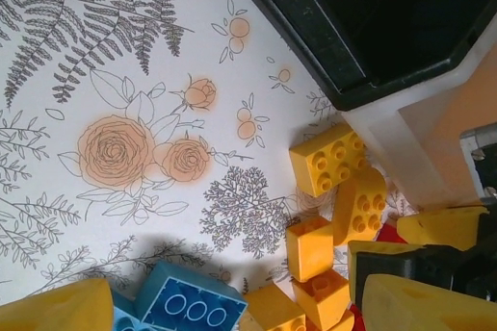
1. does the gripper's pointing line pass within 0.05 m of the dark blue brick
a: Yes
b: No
b
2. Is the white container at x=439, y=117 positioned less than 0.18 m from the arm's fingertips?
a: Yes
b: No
b
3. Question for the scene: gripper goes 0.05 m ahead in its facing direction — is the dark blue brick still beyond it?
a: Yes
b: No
a
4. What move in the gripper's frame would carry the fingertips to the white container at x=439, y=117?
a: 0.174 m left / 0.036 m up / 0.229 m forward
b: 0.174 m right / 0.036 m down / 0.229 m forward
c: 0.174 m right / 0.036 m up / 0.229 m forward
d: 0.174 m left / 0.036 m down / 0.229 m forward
b
